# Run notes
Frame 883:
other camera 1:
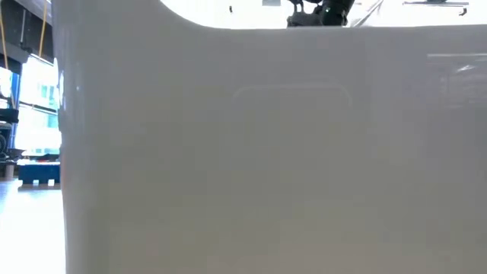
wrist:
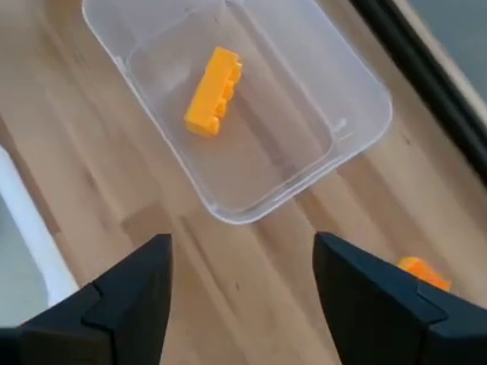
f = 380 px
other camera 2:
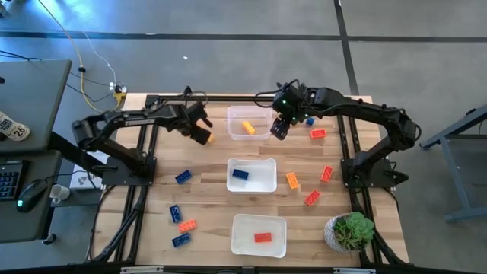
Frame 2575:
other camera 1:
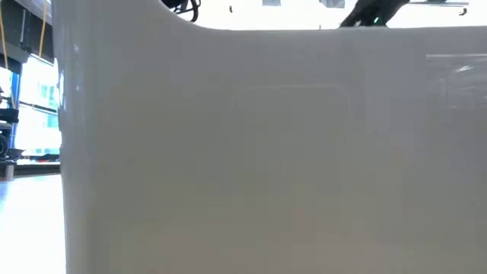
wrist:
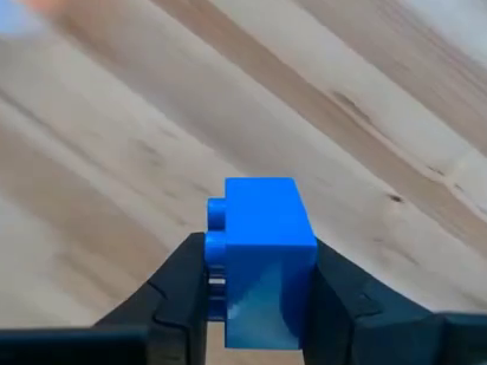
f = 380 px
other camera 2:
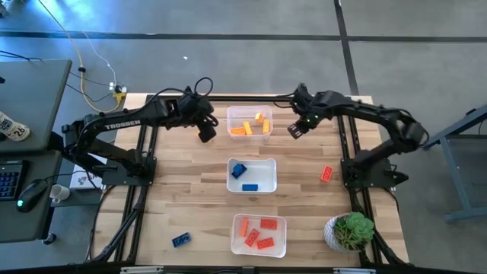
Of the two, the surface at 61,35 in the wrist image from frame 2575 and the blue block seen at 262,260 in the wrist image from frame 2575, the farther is the surface at 61,35 in the wrist image from frame 2575.
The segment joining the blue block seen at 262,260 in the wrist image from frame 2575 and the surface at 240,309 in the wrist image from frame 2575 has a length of 1.3 cm.
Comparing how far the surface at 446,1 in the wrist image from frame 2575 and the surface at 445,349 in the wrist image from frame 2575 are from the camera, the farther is the surface at 446,1 in the wrist image from frame 2575.
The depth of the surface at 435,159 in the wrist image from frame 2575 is 22.3 cm.
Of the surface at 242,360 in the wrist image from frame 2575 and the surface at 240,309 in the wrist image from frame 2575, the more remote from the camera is the surface at 242,360 in the wrist image from frame 2575.
